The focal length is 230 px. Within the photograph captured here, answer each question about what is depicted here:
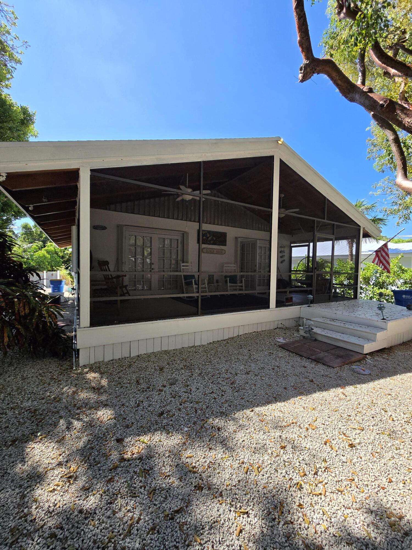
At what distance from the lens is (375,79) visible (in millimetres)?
8164

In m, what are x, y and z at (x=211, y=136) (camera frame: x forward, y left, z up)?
(3.80, -0.10, 2.30)

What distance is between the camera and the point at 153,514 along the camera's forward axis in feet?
4.23

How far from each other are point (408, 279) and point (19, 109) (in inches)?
669

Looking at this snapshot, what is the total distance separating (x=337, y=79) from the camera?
5.05 metres

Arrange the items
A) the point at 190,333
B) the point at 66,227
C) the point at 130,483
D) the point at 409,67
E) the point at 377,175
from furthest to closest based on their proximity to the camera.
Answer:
the point at 377,175
the point at 66,227
the point at 409,67
the point at 190,333
the point at 130,483

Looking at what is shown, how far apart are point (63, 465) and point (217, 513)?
3.64ft

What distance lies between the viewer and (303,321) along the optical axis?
5234mm

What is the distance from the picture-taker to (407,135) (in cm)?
768

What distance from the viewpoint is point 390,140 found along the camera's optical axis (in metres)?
6.14

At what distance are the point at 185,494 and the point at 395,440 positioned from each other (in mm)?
1816

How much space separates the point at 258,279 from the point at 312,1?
7.46 m

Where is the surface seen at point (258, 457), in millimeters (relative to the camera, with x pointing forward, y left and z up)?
(1713, -392, -1371)

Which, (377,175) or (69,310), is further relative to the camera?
(377,175)

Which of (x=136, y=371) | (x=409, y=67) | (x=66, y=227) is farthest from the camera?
(x=66, y=227)

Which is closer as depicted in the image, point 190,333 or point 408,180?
point 190,333

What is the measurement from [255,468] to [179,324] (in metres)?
2.46

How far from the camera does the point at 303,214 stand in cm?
705

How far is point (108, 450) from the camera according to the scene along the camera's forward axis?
1753 millimetres

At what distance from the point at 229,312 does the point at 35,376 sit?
3134mm

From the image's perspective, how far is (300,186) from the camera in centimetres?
579

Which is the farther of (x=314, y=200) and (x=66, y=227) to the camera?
(x=66, y=227)

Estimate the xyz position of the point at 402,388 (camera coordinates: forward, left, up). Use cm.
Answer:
(283, -244, -141)
